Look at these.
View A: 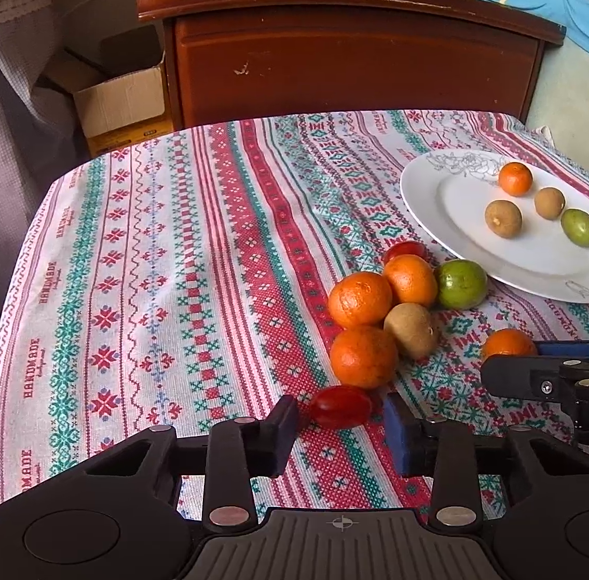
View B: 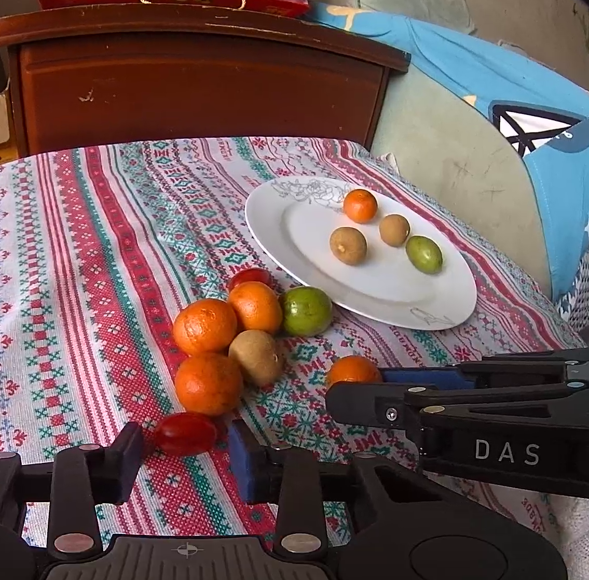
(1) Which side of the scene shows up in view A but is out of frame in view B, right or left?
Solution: Left.
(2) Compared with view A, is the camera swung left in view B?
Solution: No.
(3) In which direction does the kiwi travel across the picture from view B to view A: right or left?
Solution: Right.
